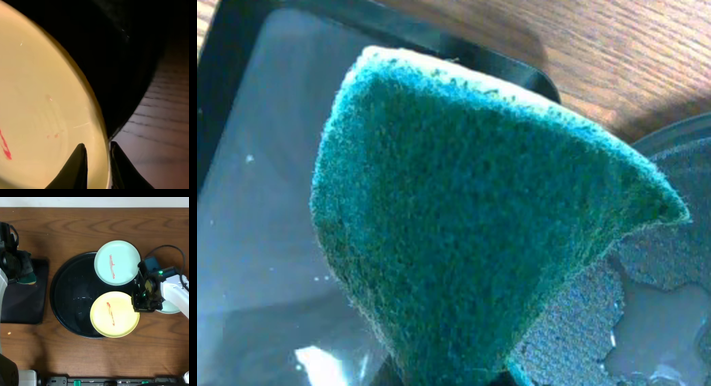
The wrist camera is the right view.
far object the folded green sponge at <467, 216> vs point <616, 324> - point <616, 324>
sensor-to-point <506, 120> distance - 6.4 cm
estimated depth of point <255, 43> - 25.6 cm
viewer distance to point <334, 339> - 26.9 cm
direct distance the folded green sponge at <467, 216>–point <406, 33> - 21.5 cm
camera range to point <702, 313> - 29.3 cm
camera range to point <706, 125> - 28.1 cm
